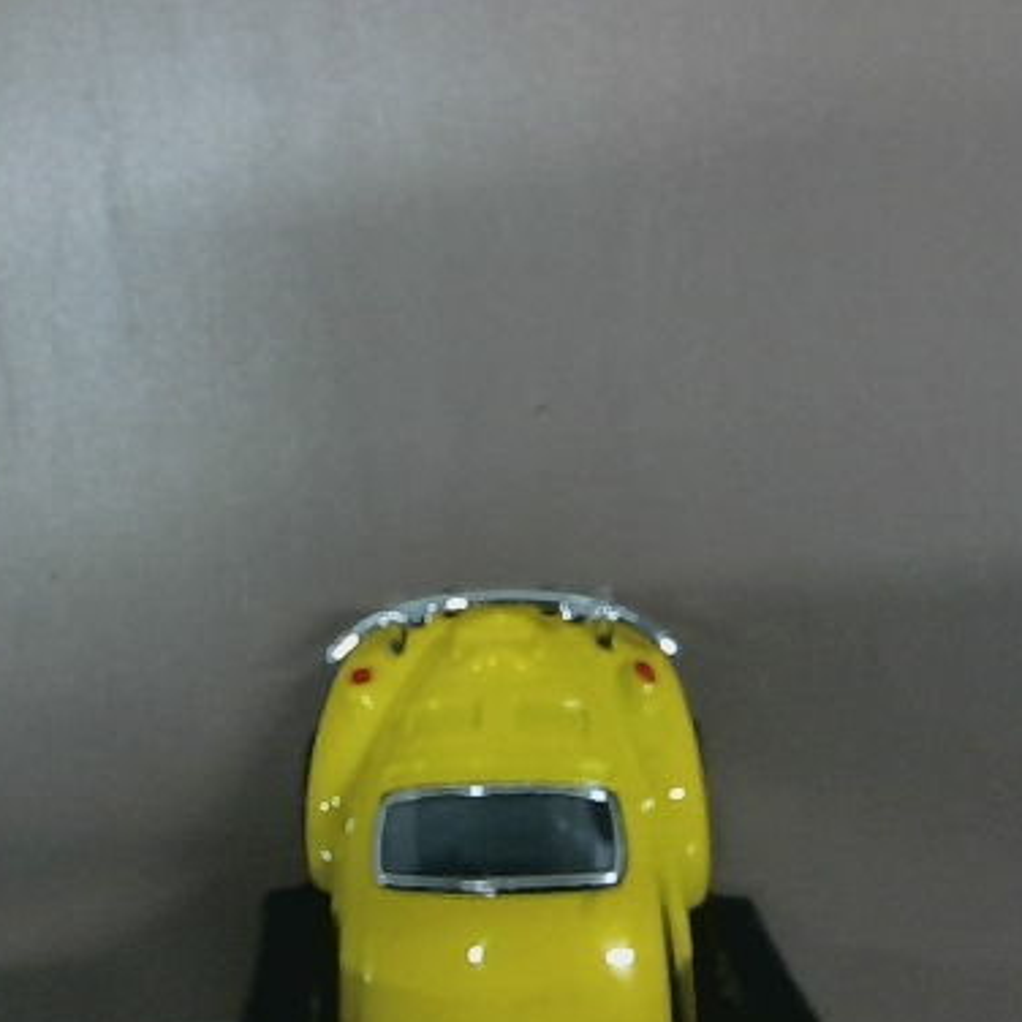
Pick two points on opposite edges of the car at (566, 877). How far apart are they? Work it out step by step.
Physical span ≈ 4.6 cm
Edges: (311, 877), (708, 877)
Span in pixels = 708 − 311 = 397 px
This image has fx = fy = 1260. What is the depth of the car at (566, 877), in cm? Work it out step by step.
Distance = focal length × physical span / span in pixels = 1260 × 4.6 / 397 = 14.6 cm
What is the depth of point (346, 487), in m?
0.162
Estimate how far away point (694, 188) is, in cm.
15.4
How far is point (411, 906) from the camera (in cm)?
13.3
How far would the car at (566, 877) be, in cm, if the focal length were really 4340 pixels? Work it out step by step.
Distance = focal length × physical span / span in pixels = 4340 × 4.6 / 397 = 50.3 cm
